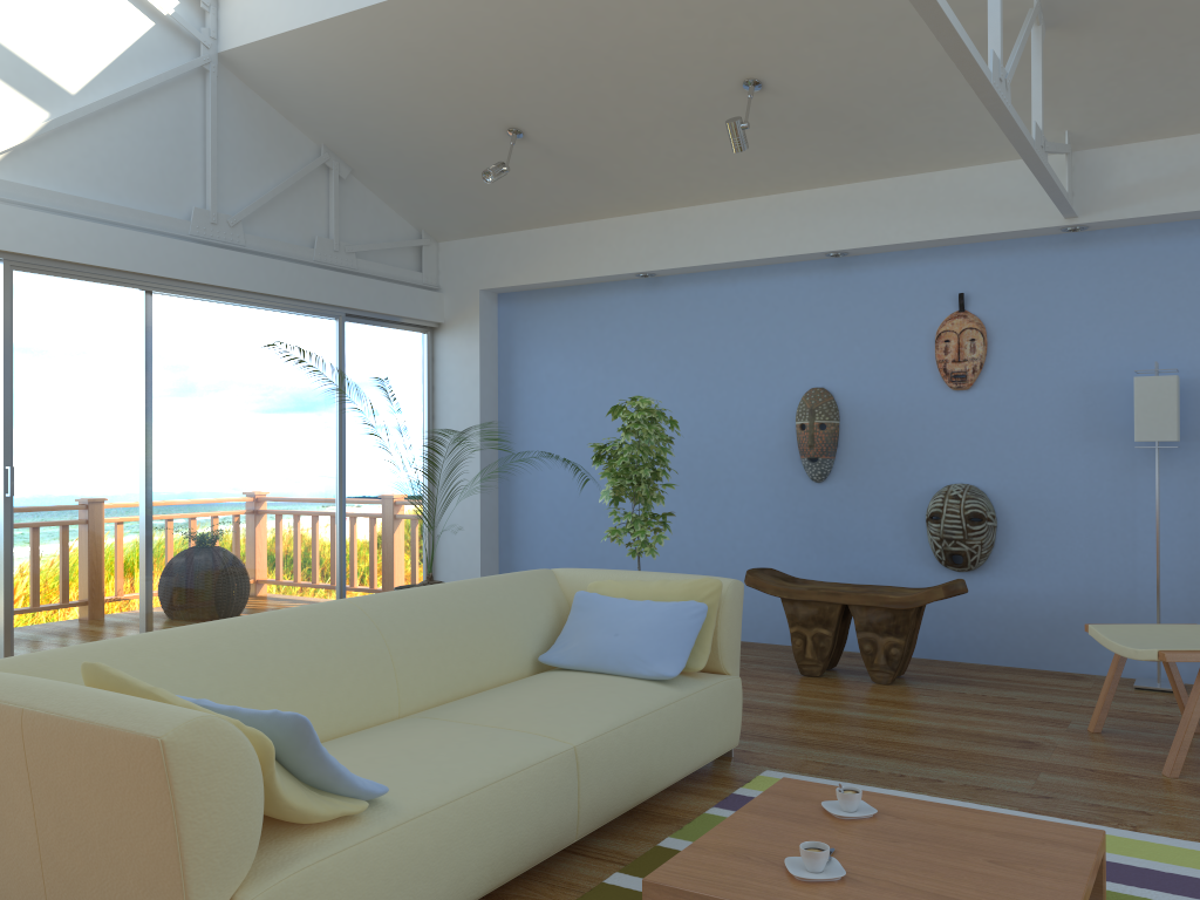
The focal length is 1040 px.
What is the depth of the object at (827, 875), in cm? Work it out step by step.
Edge pixels: (786, 868), (845, 870)
True size ≈ 12.4 cm
Apparent size = sqrt((845 - 786)^2 + (870 - 868)^2) = 59 px
Distance = focal length * true size / apparent size = 1040 * 12.4 / 59 = 218.6 cm
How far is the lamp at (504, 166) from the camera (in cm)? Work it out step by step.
Edge pixels: (520, 130), (488, 183)
True size ≈ 34.1 cm
Apparent size = sqrt((520 - 488)^2 + (183 - 130)^2) = 62 px
Distance = focal length * true size / apparent size = 1040 * 34.1 / 62 = 572.0 cm
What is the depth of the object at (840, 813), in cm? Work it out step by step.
Edge pixels: (823, 808), (877, 810)
True size ≈ 13.4 cm
Apparent size = sqrt((877 - 823)^2 + (810 - 808)^2) = 54 px
Distance = focal length * true size / apparent size = 1040 * 13.4 / 54 = 258.1 cm
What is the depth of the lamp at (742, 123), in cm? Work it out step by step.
Edge pixels: (750, 78), (733, 152)
True size ≈ 36.5 cm
Apparent size = sqrt((750 - 733)^2 + (152 - 78)^2) = 76 px
Distance = focal length * true size / apparent size = 1040 * 36.5 / 76 = 499.5 cm
